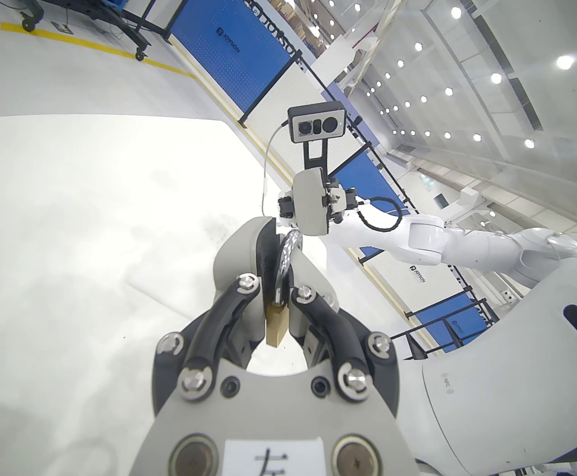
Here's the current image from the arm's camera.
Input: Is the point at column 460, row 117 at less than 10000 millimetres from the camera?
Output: yes
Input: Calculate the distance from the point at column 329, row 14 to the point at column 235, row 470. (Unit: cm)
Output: 760.5 centimetres
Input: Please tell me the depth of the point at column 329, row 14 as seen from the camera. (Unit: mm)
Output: 5000 millimetres
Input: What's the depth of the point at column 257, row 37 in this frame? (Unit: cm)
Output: 253.2 centimetres
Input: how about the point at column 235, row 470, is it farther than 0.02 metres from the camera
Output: yes
